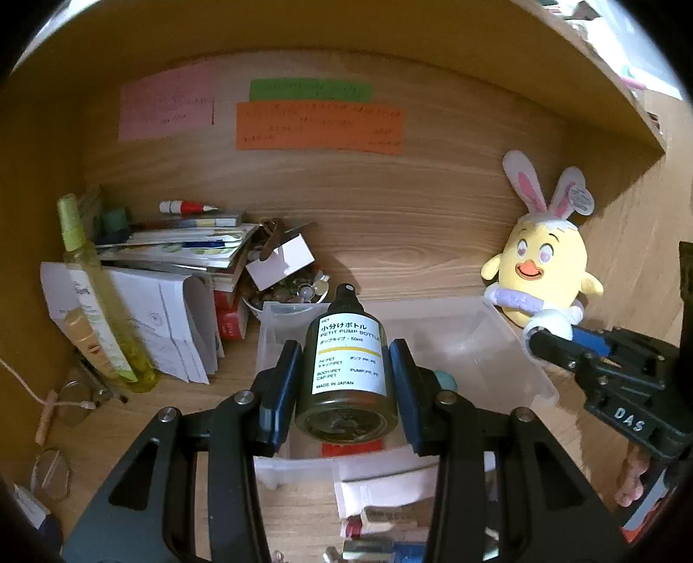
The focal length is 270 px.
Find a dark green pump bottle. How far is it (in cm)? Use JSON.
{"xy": [345, 403], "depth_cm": 8.3}
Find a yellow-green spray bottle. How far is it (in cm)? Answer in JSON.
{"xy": [135, 374], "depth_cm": 20.5}
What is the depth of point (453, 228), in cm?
38.4
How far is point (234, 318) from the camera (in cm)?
27.6
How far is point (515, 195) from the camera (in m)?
0.364
